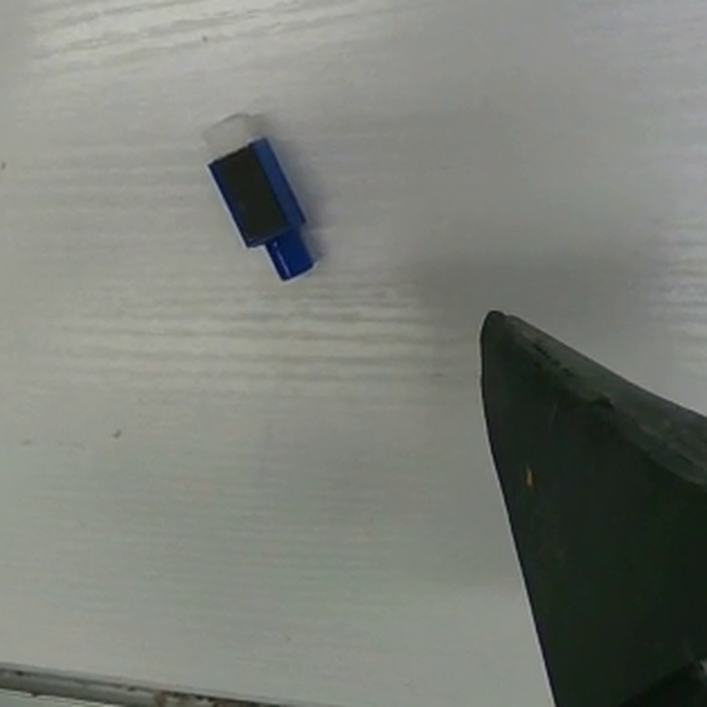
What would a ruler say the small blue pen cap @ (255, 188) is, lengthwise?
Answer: 4.1 centimetres.
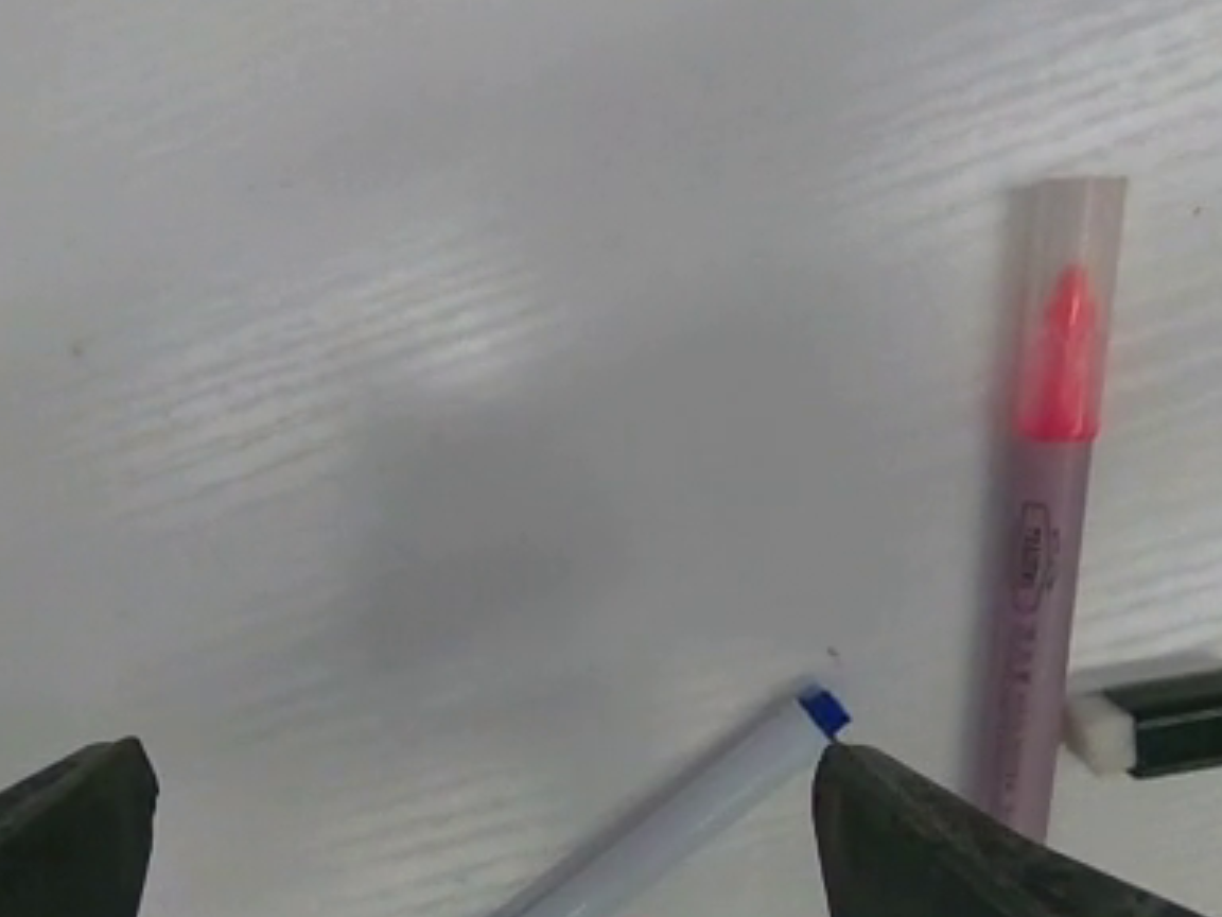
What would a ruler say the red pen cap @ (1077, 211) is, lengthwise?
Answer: 3.9 centimetres.
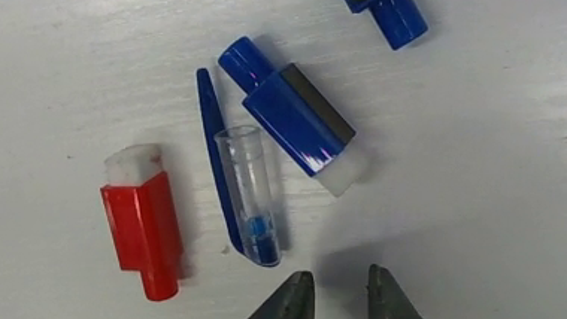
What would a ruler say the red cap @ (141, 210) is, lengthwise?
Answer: 4.0 centimetres.
